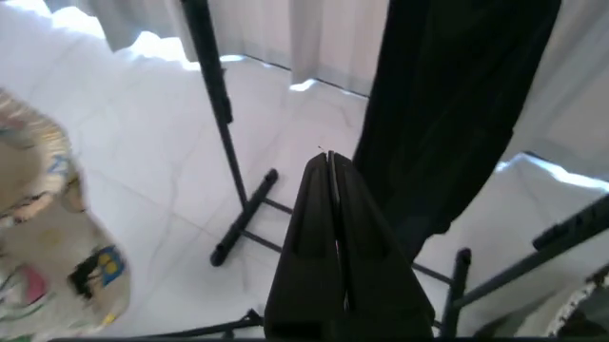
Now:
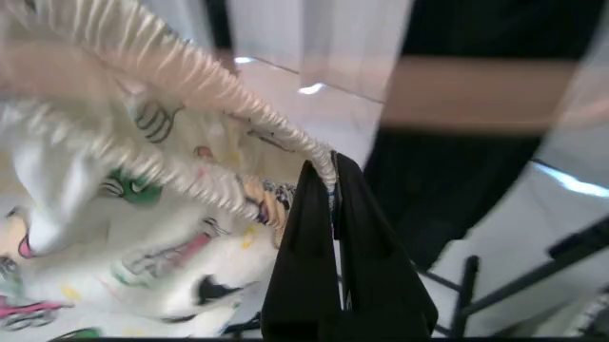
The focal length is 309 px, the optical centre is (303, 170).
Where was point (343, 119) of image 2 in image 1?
[334, 115]
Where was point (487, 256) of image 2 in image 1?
[476, 249]
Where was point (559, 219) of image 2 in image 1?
[549, 210]
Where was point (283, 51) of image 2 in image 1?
[272, 48]
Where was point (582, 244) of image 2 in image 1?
[566, 234]
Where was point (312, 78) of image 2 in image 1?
[303, 74]
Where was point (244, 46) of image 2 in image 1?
[234, 43]
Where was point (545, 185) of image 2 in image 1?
[535, 177]
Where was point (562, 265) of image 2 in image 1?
[550, 256]
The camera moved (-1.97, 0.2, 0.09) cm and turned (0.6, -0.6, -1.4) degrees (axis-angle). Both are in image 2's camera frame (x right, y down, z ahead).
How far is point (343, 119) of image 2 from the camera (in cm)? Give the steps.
In image 1: (334, 115)
Lens distortion: small
Without the rotation = (334, 115) rotated by (-0.6, 0.6, 1.4) degrees = (339, 119)
Parallax in x = 339 - 343 = -4 px, too small to triangulate
Estimated depth ~ 140.7 cm
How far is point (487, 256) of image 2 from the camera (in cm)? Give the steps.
In image 1: (476, 249)
Lens distortion: small
Without the rotation = (476, 249) rotated by (-0.6, 0.6, 1.4) degrees = (479, 257)
Parallax in x = 479 - 487 = -8 px, too small to triangulate
Estimated depth ~ 102.5 cm
